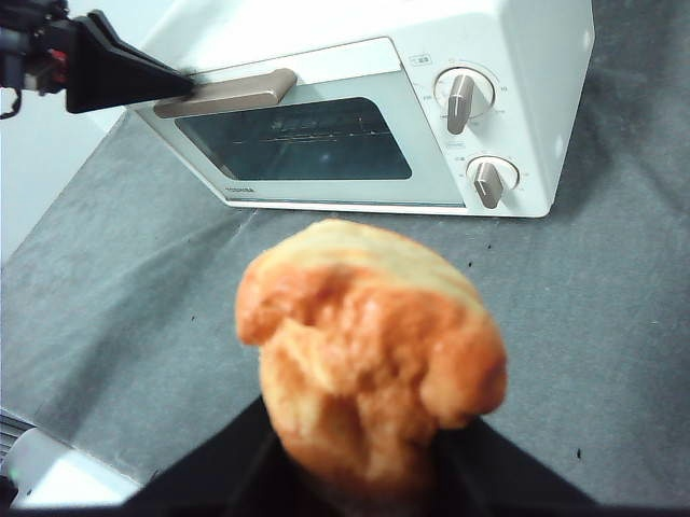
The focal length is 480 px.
Relative to the camera, the oven @ (507, 65) sits at a depth of 26.6cm.
Relative to the camera, the bread @ (372, 349) sits at a depth of 7.7cm.
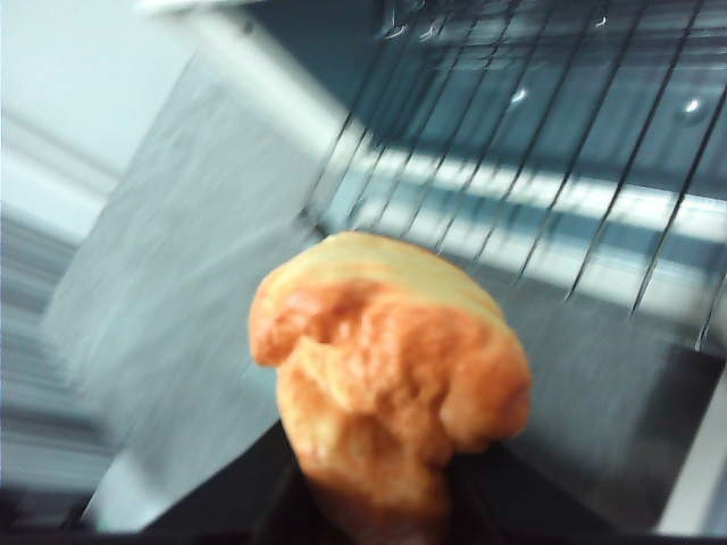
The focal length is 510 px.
Relative to the camera, the bread @ (393, 380) sits at a depth of 7.6cm.
Relative to the camera, the surface at (428, 484) sits at a depth of 7.9cm.
